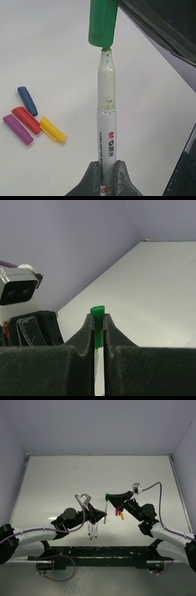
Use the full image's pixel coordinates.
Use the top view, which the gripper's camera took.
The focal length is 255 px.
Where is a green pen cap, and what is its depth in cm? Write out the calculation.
Position in the image: (103, 11)
Edge pixels: (90, 6), (116, 7)
Apparent span = √((116 − 90)² + (7 − 6)²) = 26 px
Actual span ≈ 1.1 cm
Depth = focal length × actual span / apparent span = 255 × 1.1 / 26 = 10.8 cm
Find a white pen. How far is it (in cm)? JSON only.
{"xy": [106, 122], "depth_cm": 12.6}
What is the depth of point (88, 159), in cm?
34.9
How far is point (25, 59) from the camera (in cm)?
36.7
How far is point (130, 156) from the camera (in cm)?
40.1
